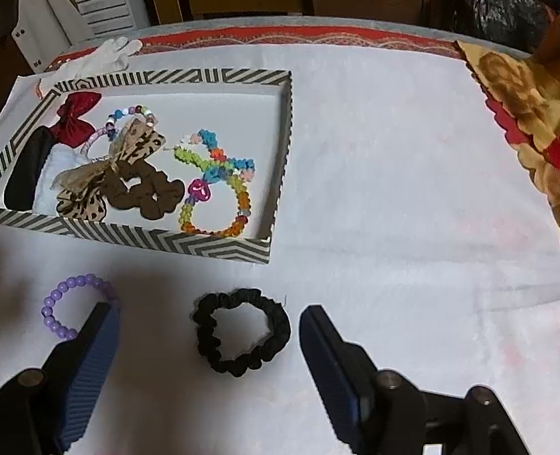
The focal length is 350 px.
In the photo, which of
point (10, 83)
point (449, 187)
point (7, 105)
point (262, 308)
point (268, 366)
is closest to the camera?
point (268, 366)

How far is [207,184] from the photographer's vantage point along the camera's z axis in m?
0.312

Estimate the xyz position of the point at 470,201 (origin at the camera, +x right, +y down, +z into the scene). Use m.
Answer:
(0.196, -0.025, 0.311)

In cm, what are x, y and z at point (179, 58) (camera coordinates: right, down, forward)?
(-14.2, -25.6, 45.8)

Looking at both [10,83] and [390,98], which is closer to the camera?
[390,98]

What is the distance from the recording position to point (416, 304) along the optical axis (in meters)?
0.253

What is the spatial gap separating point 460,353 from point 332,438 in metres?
0.117

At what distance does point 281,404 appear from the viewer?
0.211 meters

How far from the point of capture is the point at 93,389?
0.078 meters

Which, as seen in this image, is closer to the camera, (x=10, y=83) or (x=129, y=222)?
(x=129, y=222)

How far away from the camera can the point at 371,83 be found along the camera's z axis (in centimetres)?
41.7

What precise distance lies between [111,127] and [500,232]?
0.429 meters

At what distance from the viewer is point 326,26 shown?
514 mm

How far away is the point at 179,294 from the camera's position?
253 mm

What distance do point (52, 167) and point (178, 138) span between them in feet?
0.451

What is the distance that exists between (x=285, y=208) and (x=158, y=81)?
0.237 metres

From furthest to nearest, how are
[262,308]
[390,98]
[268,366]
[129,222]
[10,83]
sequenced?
1. [10,83]
2. [390,98]
3. [129,222]
4. [262,308]
5. [268,366]

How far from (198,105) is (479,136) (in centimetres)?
34.9

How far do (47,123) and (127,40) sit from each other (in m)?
0.223

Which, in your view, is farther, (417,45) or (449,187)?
(417,45)

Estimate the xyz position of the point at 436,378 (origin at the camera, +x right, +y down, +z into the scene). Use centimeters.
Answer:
(12.2, 10.9, 22.0)

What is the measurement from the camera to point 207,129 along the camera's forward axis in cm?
35.6

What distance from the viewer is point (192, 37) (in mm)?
500
